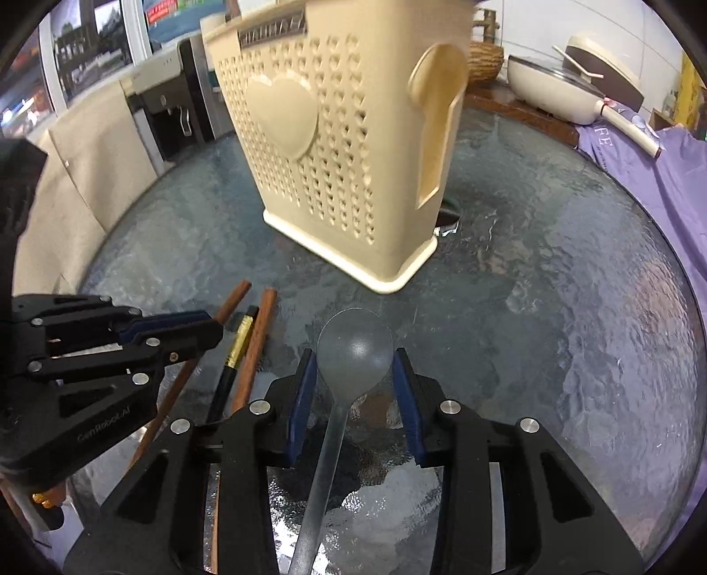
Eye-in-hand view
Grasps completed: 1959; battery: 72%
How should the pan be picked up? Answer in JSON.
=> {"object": "pan", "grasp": "handle", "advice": "grip firmly and keep it level"}
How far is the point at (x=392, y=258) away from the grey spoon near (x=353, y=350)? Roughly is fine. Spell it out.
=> two inches
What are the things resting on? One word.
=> Table
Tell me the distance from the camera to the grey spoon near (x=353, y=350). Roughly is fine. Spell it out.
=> five inches
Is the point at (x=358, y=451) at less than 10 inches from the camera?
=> yes
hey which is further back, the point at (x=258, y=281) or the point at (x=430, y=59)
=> the point at (x=258, y=281)
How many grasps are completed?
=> 1959 grasps
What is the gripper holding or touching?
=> The gripper's jaws are around the head of a grey spoon, though it's not clear whether they are touching it.
